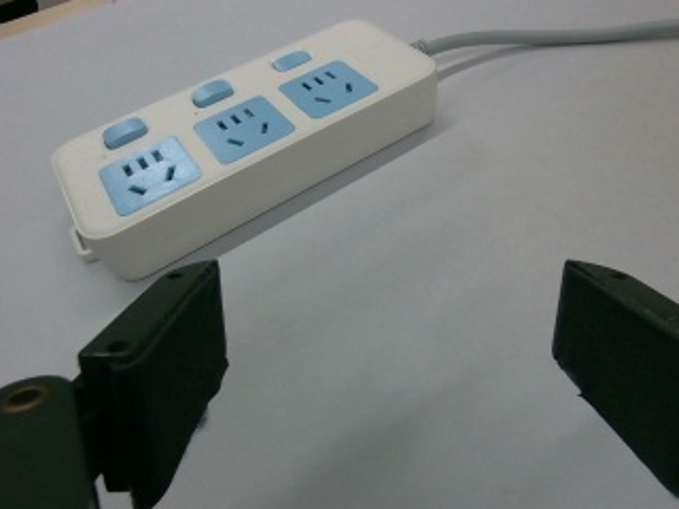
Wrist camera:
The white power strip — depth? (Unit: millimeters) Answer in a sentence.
The camera's distance to the white power strip comes out to 178 millimetres.

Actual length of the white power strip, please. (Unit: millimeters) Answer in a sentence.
The span of the white power strip along its longest direction is 165 millimetres.

